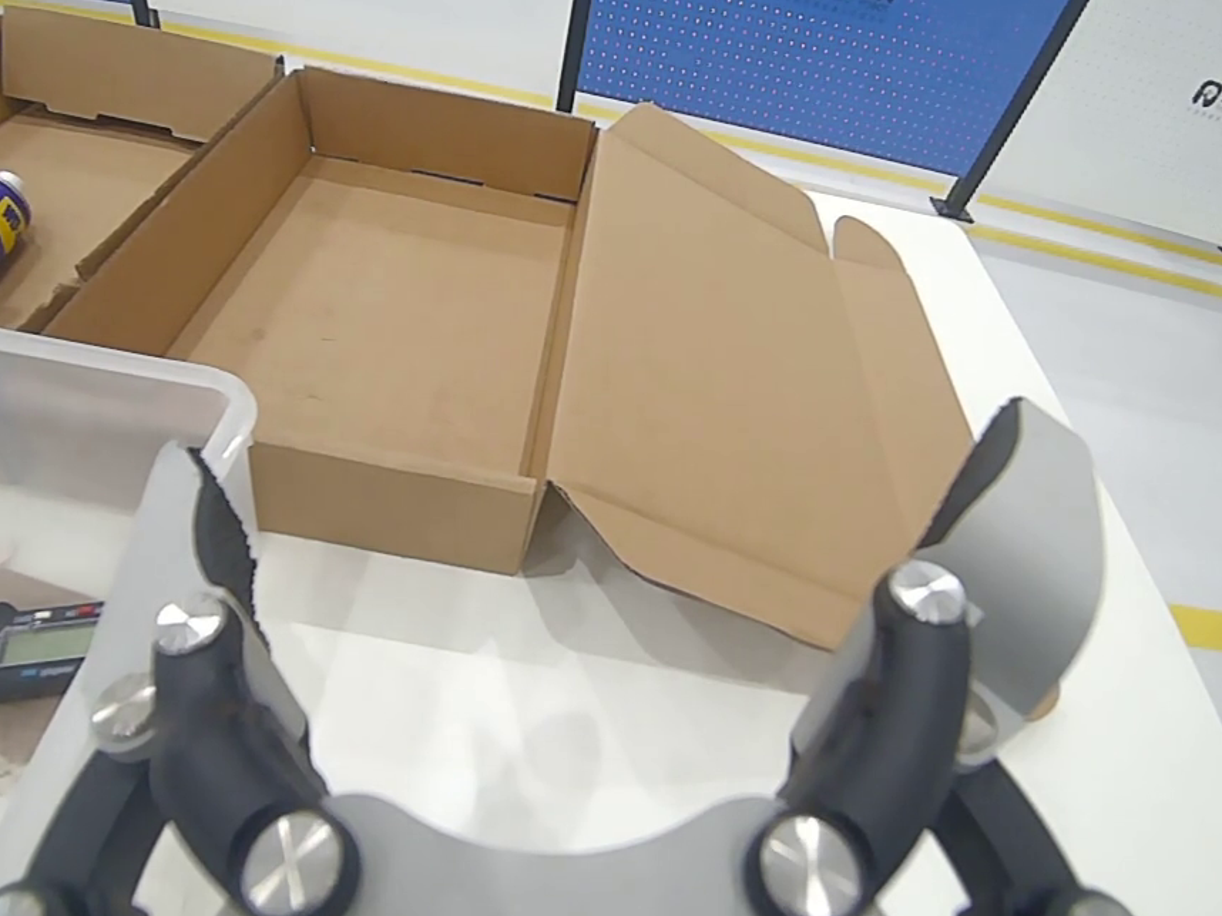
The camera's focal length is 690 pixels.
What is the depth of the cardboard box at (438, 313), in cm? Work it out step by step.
Real span ≈ 47.6 cm
Opposite edges: (120, 247), (965, 423)
Apparent span = √((965 − 120)² + (423 − 247)²) = 863 px
Depth = focal length × real span ÷ apparent span = 690 × 47.6 ÷ 863 = 38.1 cm
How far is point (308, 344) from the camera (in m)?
0.377
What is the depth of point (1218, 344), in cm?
206.4
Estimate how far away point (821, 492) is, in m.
0.338
